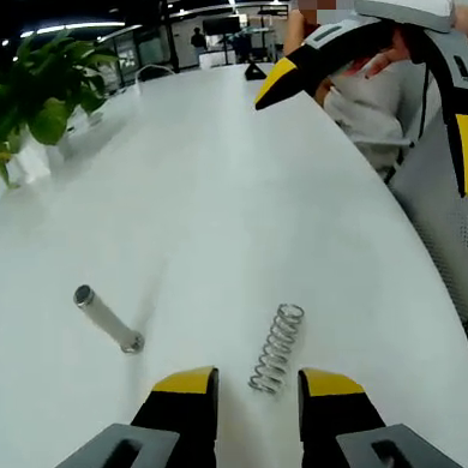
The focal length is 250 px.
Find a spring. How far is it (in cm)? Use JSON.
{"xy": [276, 347], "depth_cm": 13.5}
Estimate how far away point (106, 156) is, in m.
0.363
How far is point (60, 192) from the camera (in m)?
0.304
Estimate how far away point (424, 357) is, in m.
0.123
